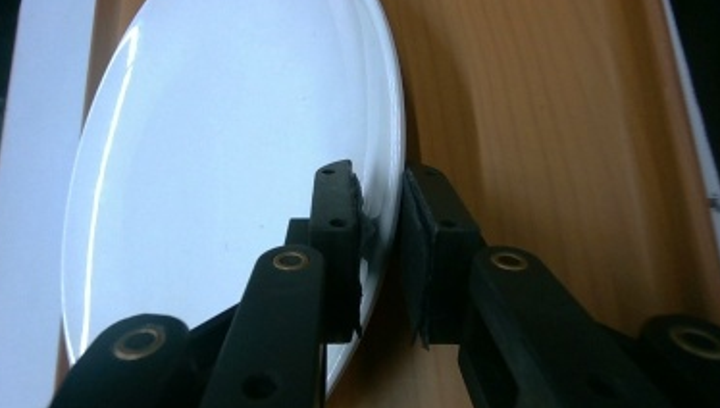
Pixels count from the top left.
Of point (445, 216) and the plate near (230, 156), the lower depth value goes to point (445, 216).
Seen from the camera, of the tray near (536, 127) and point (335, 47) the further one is point (335, 47).
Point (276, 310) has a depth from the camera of 6.2 centimeters.
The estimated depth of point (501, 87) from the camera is 10.7 centimeters.
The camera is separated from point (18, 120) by 38.2 centimeters.
